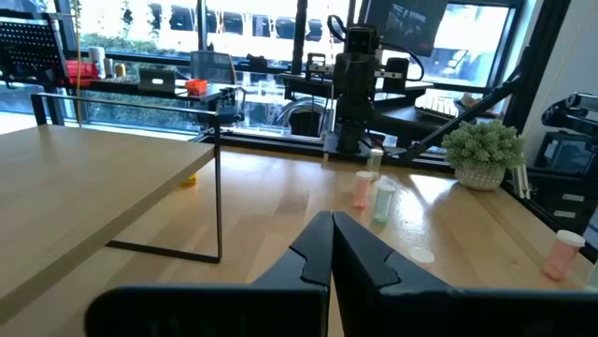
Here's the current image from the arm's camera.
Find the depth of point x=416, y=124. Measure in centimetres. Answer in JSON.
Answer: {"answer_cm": 100}
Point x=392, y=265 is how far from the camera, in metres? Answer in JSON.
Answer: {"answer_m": 0.07}
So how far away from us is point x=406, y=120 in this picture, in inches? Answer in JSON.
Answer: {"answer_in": 41}
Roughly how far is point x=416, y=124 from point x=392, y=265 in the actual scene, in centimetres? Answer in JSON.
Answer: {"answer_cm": 102}
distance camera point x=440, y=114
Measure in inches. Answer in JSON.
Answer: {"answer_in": 41}
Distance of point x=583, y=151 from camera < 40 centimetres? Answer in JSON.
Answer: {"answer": false}
